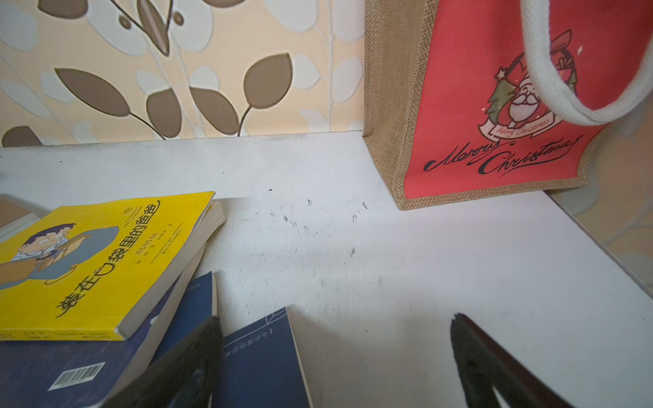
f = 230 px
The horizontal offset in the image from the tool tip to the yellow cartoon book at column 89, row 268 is 215 millimetres left.
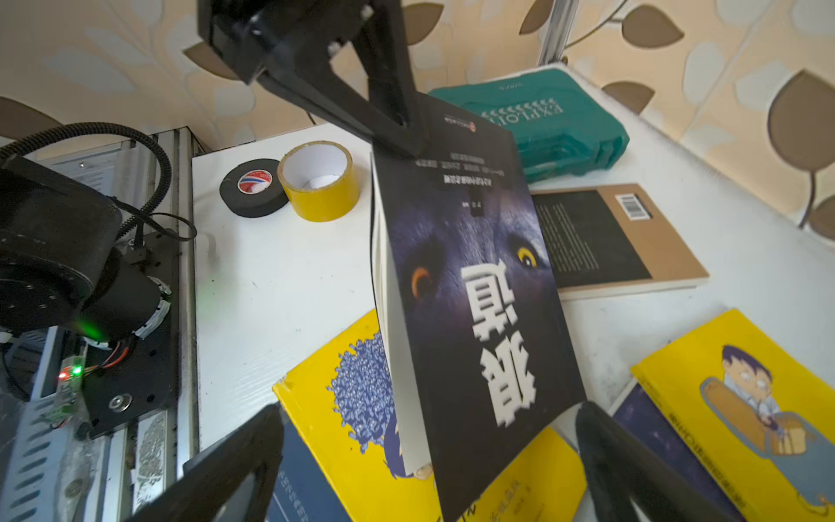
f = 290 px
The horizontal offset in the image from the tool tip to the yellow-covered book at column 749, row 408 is 256 millimetres right.
